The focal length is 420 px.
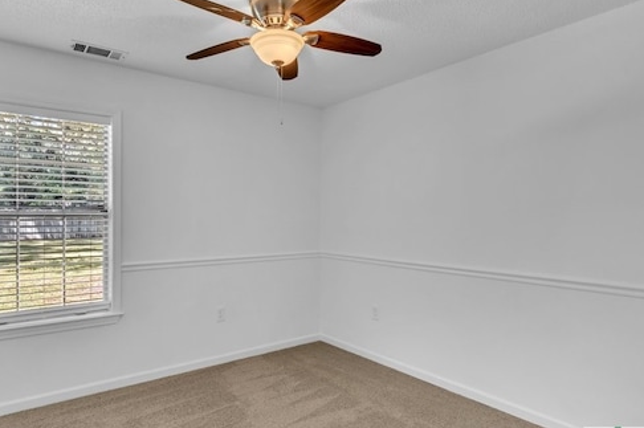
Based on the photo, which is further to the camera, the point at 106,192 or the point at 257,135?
the point at 257,135

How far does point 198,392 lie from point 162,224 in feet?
4.42

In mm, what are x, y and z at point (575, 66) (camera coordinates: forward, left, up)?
(2649, -1543, 903)

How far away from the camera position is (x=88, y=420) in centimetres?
268

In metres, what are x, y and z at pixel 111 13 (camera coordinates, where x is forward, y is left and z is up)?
(2.34, 1.23, 1.17)

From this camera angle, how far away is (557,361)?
2.75 metres

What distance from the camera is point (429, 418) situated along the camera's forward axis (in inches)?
113

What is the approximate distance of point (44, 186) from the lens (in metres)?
2.86

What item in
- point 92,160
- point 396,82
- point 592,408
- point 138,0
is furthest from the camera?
point 396,82

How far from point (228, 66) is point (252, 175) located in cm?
111

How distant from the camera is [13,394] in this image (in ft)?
9.01

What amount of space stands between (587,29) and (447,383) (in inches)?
102

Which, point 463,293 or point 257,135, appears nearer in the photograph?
point 463,293

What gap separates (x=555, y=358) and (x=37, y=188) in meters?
3.62

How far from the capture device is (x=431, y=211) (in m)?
3.49

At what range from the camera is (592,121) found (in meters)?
2.59

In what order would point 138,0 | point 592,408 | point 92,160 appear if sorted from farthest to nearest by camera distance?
1. point 92,160
2. point 592,408
3. point 138,0

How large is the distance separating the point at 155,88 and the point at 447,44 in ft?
7.47

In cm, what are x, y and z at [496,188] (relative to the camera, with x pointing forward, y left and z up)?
(307, -123, 18)

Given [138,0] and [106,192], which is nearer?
[138,0]

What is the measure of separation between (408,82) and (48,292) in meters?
3.26

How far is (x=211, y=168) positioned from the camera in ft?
12.2

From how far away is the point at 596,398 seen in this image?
2.59 meters
